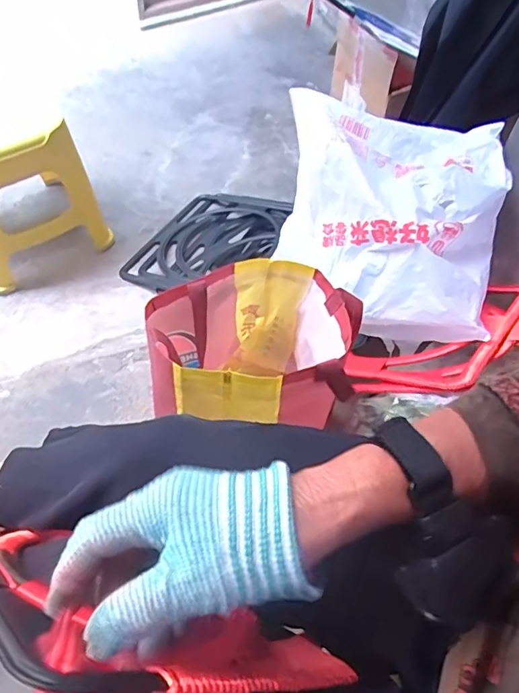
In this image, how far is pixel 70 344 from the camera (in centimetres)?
94.7

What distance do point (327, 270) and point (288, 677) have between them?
620 mm

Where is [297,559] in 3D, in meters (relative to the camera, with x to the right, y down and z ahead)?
(0.018, 0.100, 0.238)

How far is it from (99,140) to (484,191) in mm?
950

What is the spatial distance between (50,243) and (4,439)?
17.36 inches

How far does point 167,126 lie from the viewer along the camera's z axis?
134.8cm

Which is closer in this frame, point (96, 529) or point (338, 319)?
point (96, 529)

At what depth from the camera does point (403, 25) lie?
1.222m

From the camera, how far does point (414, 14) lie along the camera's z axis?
3.830 feet

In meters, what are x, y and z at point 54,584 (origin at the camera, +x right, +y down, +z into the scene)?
(-0.103, 0.120, 0.255)

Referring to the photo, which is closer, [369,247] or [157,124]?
[369,247]

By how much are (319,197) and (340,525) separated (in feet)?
2.073

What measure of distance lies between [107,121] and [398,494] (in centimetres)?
129.7

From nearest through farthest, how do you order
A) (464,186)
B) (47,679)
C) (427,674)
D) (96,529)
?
(47,679), (96,529), (427,674), (464,186)

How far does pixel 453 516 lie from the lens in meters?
0.270

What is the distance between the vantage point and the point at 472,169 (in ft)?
2.487

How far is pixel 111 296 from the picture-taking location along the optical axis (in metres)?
1.017

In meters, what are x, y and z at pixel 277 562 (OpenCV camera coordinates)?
(0.008, 0.101, 0.237)

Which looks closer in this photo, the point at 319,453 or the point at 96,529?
the point at 96,529

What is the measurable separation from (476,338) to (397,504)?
0.511 metres

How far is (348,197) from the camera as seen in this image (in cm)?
75.4

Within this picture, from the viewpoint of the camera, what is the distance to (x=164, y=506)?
25.2cm

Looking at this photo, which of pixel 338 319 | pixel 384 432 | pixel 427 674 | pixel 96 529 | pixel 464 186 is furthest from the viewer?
pixel 464 186
